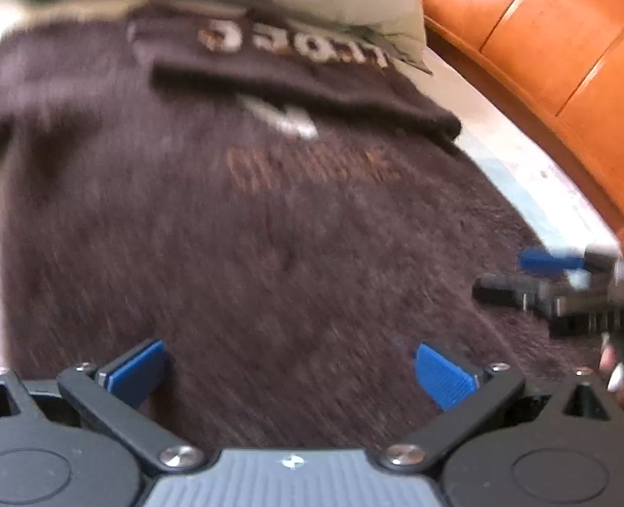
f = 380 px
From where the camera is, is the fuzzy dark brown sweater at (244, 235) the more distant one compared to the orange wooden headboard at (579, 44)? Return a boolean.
false

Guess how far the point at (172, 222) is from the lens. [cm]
18.9 cm

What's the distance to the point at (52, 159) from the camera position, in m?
0.169 m

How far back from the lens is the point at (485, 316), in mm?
255 mm

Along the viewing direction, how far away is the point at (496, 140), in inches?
23.7 in

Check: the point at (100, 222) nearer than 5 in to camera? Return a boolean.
false

